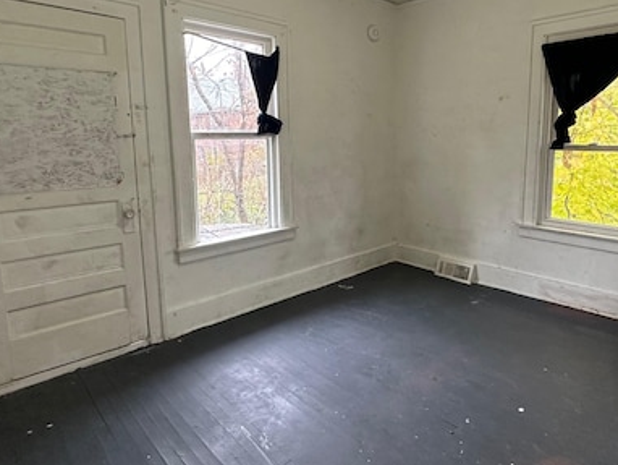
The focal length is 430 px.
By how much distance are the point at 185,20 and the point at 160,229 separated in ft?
4.61

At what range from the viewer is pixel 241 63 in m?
3.24

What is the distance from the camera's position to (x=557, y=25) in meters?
3.02

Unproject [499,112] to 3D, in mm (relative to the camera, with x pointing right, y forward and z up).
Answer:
(1662, 3506, 1044)

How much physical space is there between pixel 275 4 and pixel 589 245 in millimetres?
3078

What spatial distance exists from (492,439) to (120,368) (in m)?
2.11

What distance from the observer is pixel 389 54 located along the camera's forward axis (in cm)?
420

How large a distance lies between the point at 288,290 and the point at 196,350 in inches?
40.3

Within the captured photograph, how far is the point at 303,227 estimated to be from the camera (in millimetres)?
3805

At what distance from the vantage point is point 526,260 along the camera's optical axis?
3.56 meters

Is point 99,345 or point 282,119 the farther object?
point 282,119

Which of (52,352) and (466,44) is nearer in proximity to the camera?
(52,352)

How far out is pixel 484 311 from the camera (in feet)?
10.9

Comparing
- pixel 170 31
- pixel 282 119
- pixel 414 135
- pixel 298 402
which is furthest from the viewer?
pixel 414 135

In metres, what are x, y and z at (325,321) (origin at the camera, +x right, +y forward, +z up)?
(0.15, 3.29, -0.65)

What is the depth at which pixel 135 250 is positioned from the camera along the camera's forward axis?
289 centimetres

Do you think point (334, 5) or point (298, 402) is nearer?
point (298, 402)

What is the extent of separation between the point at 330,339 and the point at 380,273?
4.77ft

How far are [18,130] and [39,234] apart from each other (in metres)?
0.57

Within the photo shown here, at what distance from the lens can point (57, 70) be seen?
96.2 inches

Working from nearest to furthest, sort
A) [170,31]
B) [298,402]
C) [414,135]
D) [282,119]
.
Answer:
[298,402] → [170,31] → [282,119] → [414,135]

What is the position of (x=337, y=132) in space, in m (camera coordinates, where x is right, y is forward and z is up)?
(0.28, 3.89, 0.94)

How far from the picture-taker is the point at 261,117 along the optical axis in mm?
3309
